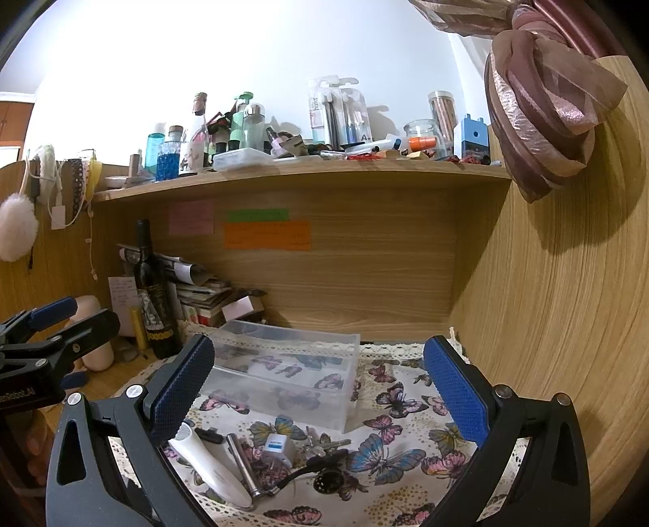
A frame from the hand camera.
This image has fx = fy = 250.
Say the depth of point (368, 185).

I'd estimate 427 mm.

Say the depth of point (338, 345).

I'd estimate 492 mm.

Say the depth of point (435, 84).

I'd estimate 420 mm.

Say the depth of point (413, 253).

I'd estimate 501 mm.

Say the depth of point (307, 388).

I'd estimate 282 mm.

Say the depth of point (360, 378).

I'd estimate 406 mm.

